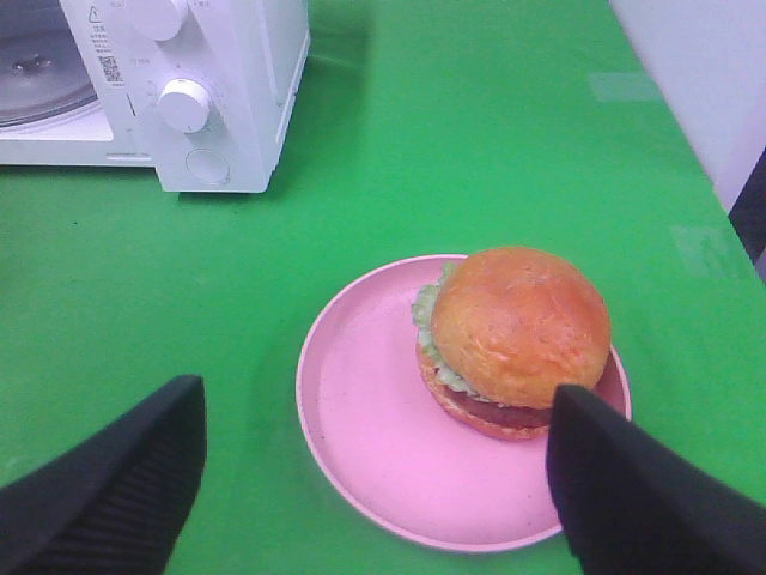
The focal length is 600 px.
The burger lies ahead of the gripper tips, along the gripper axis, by 17.9 centimeters.
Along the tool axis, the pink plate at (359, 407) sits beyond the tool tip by 22.6 centimeters.
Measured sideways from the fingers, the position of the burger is 7.5 centimeters to the right.
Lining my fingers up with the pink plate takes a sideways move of 1.0 centimeters to the left.
